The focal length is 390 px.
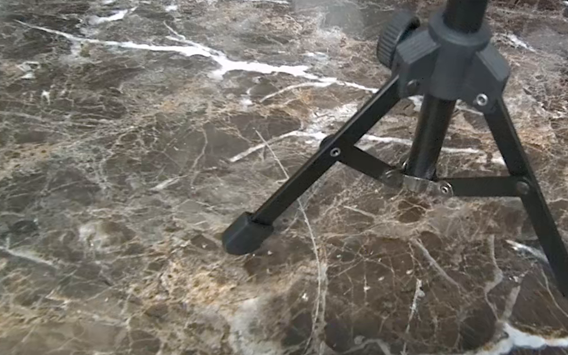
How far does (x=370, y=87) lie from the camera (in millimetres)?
261

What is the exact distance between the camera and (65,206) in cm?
22.1

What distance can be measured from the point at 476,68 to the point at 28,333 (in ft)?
0.649

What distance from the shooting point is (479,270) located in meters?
0.173

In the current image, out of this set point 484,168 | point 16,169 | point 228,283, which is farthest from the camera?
point 16,169

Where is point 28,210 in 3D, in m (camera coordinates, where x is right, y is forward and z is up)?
(-0.115, 0.221, -0.015)

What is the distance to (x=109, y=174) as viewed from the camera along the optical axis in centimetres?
23.1

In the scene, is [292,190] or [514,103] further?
[514,103]

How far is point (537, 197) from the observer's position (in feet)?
0.463

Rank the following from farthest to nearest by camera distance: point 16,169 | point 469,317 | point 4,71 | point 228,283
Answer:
point 4,71 → point 16,169 → point 228,283 → point 469,317

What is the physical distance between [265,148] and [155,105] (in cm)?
7.4

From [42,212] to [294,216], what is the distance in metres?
0.117

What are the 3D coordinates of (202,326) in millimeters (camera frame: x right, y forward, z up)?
(-31, 175, -58)

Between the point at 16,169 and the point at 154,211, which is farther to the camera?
the point at 16,169

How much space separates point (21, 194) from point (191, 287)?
99mm

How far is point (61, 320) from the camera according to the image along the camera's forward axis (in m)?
0.184

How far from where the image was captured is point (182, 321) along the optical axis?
0.177 m

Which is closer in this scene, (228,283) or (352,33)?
(228,283)

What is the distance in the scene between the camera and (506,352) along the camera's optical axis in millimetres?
148

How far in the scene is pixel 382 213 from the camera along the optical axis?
0.198 m

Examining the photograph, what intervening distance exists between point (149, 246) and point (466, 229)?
155 millimetres

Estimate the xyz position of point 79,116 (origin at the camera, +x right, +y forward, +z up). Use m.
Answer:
(-0.110, 0.260, 0.031)

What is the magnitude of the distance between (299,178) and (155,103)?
128 mm
